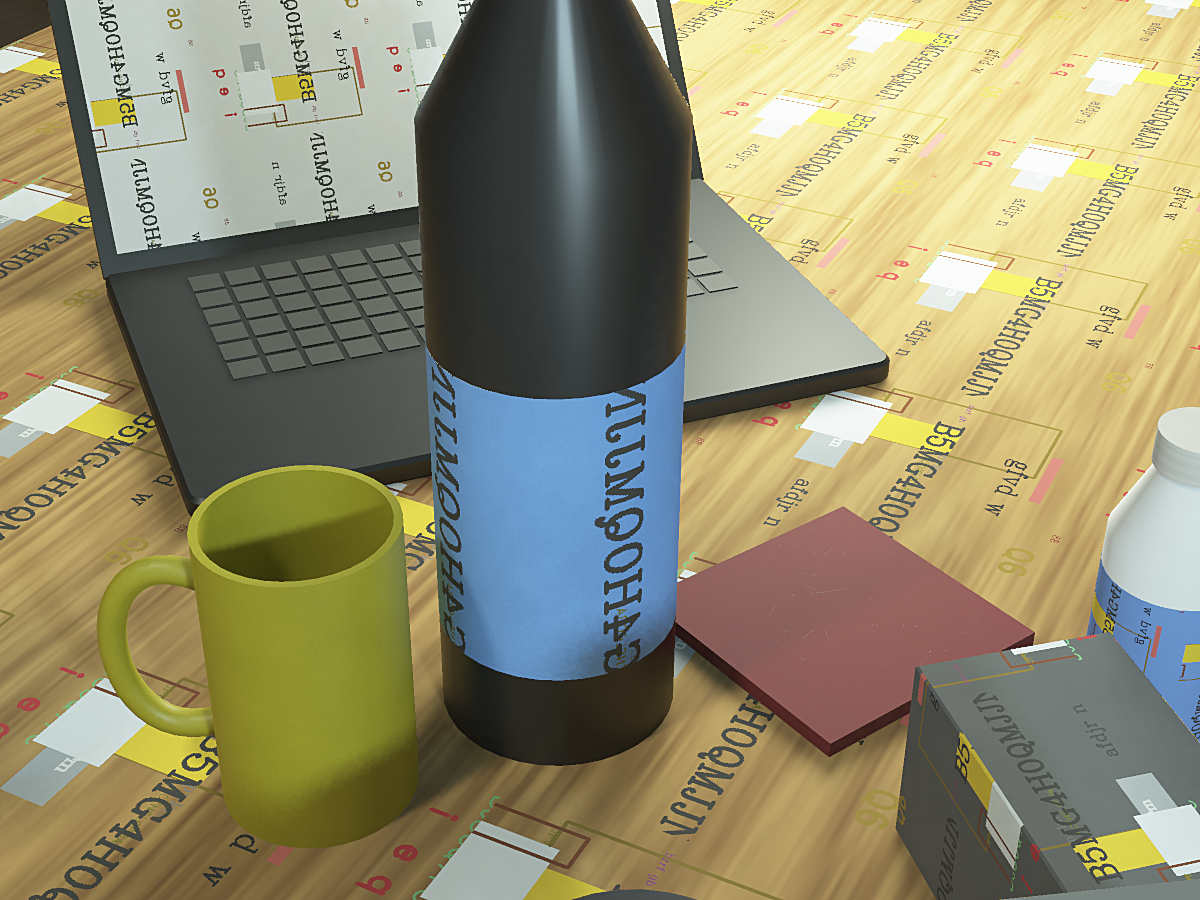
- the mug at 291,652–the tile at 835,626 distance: 0.238 m
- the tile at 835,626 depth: 0.737 m
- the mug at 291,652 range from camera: 0.596 m
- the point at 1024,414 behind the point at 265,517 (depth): 0.242 m
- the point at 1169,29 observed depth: 1.329 m
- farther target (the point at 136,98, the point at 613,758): the point at 136,98
